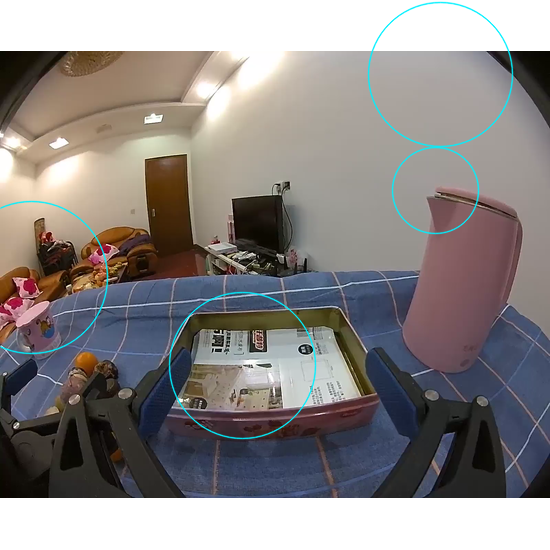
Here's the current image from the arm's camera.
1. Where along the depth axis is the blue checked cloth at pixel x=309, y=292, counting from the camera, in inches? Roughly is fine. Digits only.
12
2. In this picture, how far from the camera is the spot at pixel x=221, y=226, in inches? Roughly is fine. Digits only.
110
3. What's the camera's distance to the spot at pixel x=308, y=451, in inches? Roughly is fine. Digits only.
5
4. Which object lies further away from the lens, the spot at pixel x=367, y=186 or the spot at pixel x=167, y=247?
spot at pixel x=167, y=247
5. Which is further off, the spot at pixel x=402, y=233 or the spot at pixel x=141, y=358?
spot at pixel x=402, y=233
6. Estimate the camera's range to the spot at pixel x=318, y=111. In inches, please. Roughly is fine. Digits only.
41
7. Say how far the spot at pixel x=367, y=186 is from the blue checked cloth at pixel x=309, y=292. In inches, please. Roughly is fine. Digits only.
39
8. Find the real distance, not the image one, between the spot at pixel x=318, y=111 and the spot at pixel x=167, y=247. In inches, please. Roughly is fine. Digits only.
148
